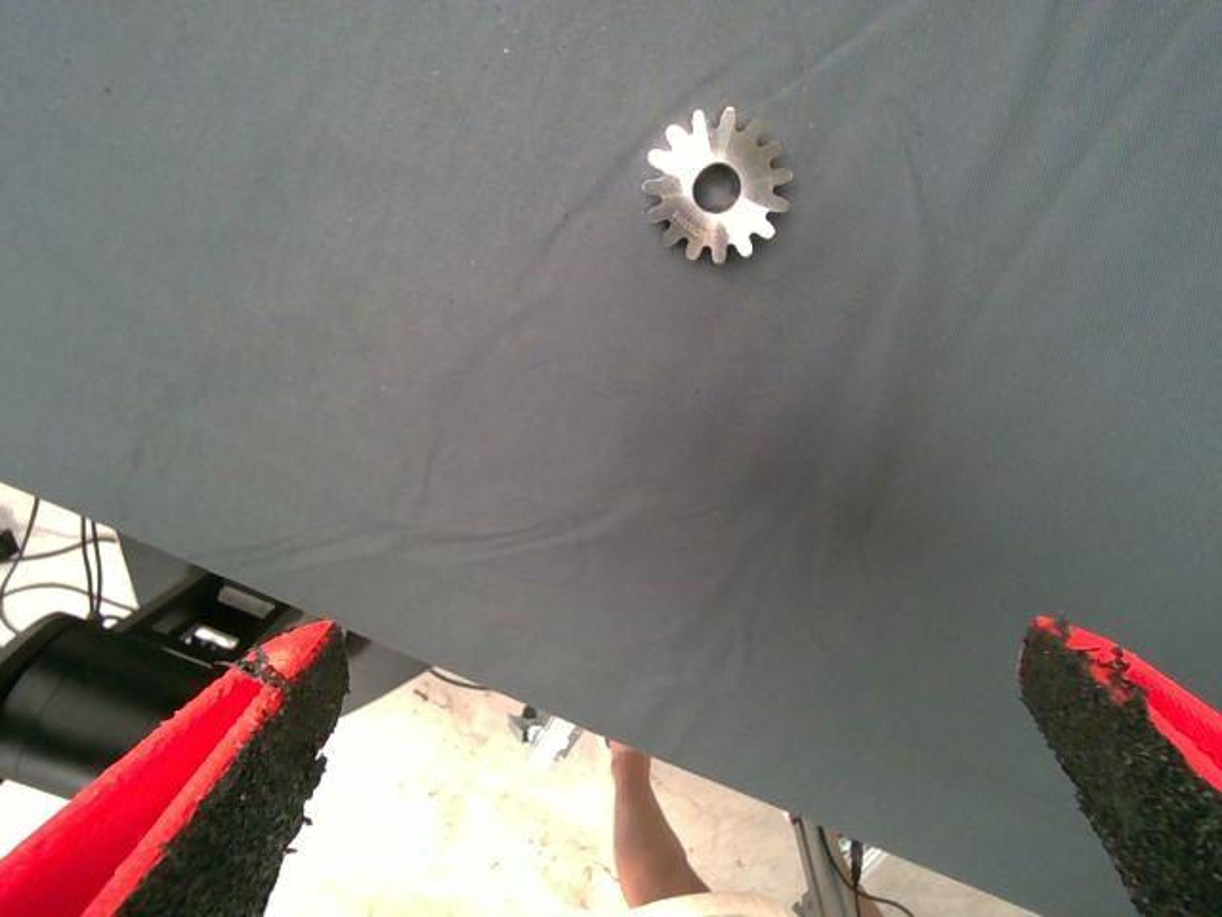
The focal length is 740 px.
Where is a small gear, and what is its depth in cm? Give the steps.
Position in the image: (722, 148)
Edges: (668, 129), (758, 236)
Apparent span = √((758 - 668)² + (236 - 129)²) = 140 px
Real span ≈ 5.1 cm
Distance = focal length · real span / apparent span = 740 · 5.1 / 140 = 27.0 cm
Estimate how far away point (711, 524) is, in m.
0.338
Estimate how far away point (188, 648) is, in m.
0.653
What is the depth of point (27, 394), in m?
0.311
